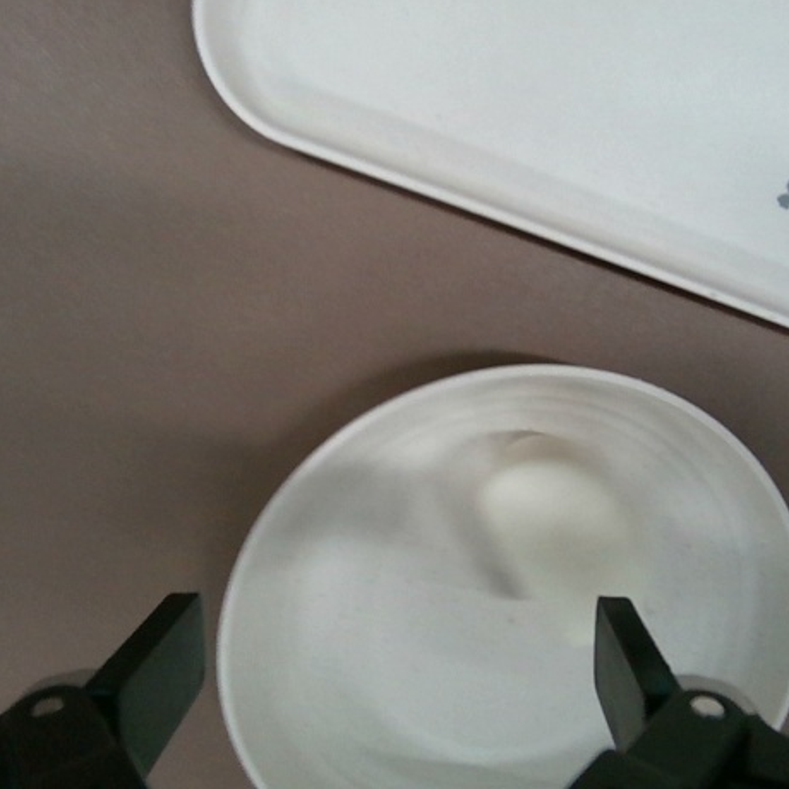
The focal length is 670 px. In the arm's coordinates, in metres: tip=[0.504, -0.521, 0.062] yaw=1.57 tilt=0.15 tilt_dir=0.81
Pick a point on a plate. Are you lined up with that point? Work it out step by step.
Plate: pixel (385, 659)
Where the gripper would land: (390, 536)
Gap right in the picture ≈ -0.004 m
Gap up in the picture ≈ -0.047 m
Picture right, in the arm's axes = (cos(yaw), sin(yaw)) = (cos(1.57), sin(1.57)) = (0.001, 1.000)
Picture up, in the arm's axes = (-sin(yaw), cos(yaw)) = (-1.000, 0.001)
Move = gap right * picture right + gap up * picture up = -0.004 * (0.001, 1.000) + (-0.047) * (-1.000, 0.001) = (0.047, -0.004) m
New position = tip + move = (0.504, -0.521) + (0.047, -0.004) = (0.551, -0.525) m
Distance to move = sqrt(0.047^2 + (-0.004)^2) = 0.047 m
Lined up (within 0.02 m)? 0.047 >= 0.02, so no
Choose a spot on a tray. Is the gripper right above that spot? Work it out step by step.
Tray: pixel (757, 138)
Where the gripper would land: (390, 536)
Gap right in the picture ≈ 0.119 m
Gap up in the picture ≈ 0.126 m
Picture right, in the arm's axes = (cos(yaw), sin(yaw)) = (cos(1.57), sin(1.57)) = (0.001, 1.000)
Picture up, in the arm's axes = (-sin(yaw), cos(yaw)) = (-1.000, 0.001)
Move = gap right * picture right + gap up * picture up = 0.119 * (0.001, 1.000) + 0.126 * (-1.000, 0.001) = (-0.126, 0.119) m
New position = tip + move = (0.504, -0.521) + (-0.126, 0.119) = (0.378, -0.402) m
Distance to move = sqrt((-0.126)^2 + 0.119^2) = 0.173 m
Lined up (within 0.02 m)? 0.173 >= 0.02, so no
